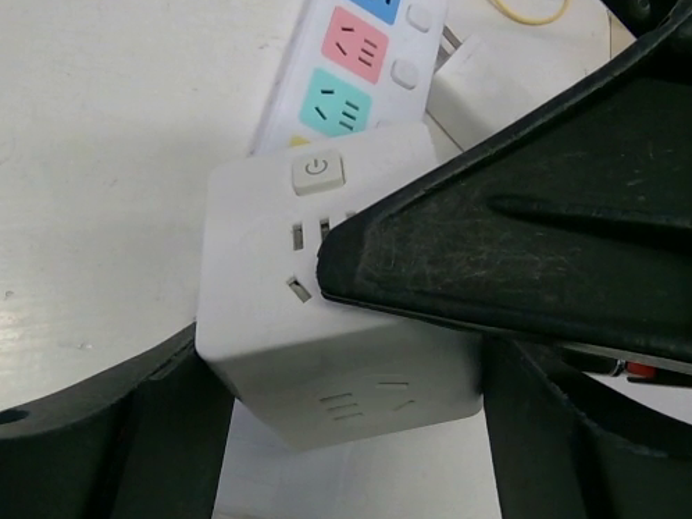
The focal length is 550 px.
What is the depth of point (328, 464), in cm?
25.4
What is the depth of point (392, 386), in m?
0.134
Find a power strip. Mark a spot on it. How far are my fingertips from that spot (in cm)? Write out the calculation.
Where the fingertips would meet: pixel (362, 323), depth ≈ 14.9 cm
Power strip: pixel (360, 59), depth ≈ 28.6 cm
Ahead = object depth − fingertip depth = 28.6 − 14.9 = 13.7 cm
Right of the fingertips ≈ -0.7 cm
Down from the fingertips ≈ -12.3 cm
Total distance = √(ahead² + right² + down²) = √(13.7² + (-0.7)² + (-12.3)²) = 18.4 cm
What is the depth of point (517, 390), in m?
0.106
